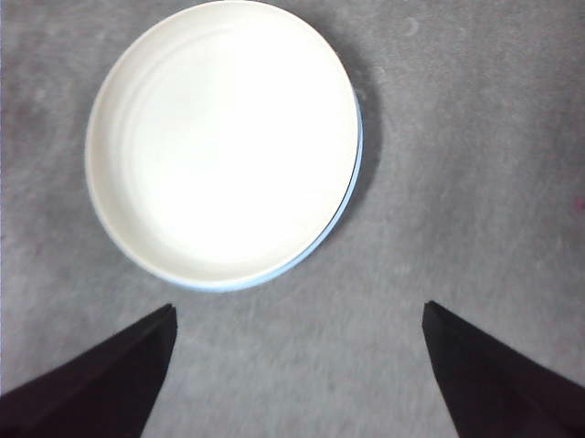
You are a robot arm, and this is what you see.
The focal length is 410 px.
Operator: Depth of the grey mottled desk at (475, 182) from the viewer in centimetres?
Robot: 27.3 cm.
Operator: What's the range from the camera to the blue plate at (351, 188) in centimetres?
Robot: 27.0 cm.
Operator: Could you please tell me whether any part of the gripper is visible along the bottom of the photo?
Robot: Yes, it is.
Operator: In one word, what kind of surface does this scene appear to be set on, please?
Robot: Tabletop
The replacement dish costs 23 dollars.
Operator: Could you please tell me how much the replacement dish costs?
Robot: The replacement dish costs 23 dollars.
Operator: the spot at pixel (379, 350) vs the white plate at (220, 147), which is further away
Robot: The white plate at (220, 147).
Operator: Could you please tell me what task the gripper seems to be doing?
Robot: Possibly approaching a dish
